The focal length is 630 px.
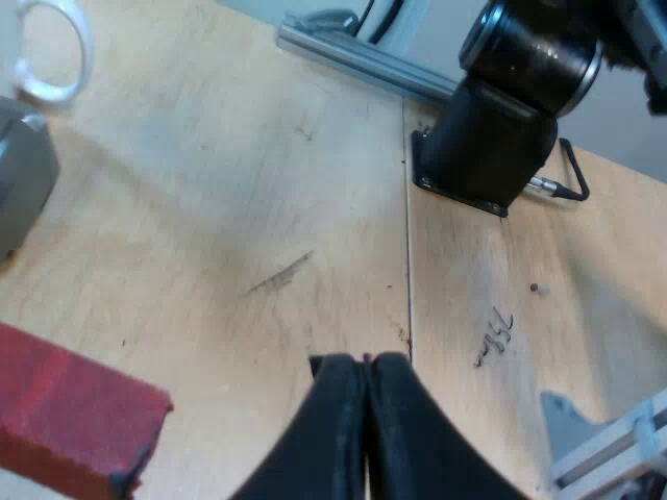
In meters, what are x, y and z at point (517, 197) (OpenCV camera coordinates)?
(0.166, -0.065, 0.602)

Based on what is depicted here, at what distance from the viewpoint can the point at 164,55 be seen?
1.732 ft

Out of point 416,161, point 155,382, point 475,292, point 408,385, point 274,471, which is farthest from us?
point 416,161

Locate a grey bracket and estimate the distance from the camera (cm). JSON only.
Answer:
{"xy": [604, 448], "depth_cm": 36.2}

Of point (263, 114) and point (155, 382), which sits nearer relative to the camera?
point (155, 382)

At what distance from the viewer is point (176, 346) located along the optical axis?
353 millimetres

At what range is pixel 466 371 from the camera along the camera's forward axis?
0.427 m

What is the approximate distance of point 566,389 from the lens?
1.491ft

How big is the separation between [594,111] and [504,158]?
0.822ft

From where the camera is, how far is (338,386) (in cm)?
10.2

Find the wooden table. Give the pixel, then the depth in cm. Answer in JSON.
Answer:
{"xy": [229, 208], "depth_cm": 44.0}

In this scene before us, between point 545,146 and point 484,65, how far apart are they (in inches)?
3.81

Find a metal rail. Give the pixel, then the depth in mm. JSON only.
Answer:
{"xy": [365, 57], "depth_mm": 615}

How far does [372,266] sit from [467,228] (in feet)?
0.386

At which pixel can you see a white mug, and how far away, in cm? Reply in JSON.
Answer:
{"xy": [52, 52], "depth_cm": 47.5}

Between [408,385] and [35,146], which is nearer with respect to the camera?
[408,385]

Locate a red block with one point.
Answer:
[73, 417]

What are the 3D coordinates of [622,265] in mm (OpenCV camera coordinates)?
(261, -1, 594)

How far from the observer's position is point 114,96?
47.0cm

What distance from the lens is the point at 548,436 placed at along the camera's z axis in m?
0.418

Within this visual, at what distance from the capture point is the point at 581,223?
2.018 ft

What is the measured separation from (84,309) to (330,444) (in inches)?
11.60
